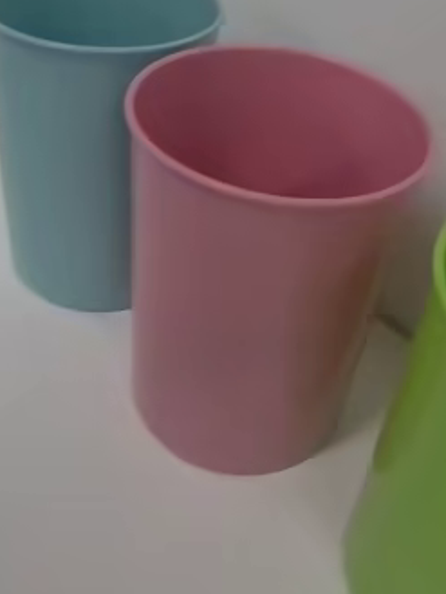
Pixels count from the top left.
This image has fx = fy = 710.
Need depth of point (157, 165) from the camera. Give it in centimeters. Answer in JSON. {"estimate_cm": 33.6}
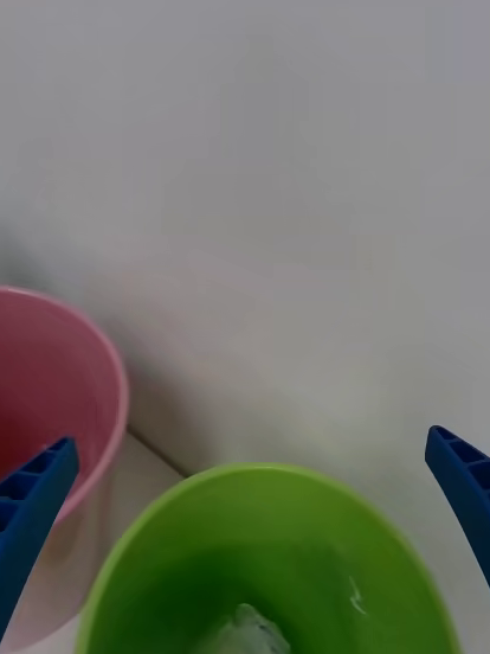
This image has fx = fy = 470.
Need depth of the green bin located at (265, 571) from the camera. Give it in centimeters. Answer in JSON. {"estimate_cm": 31.7}
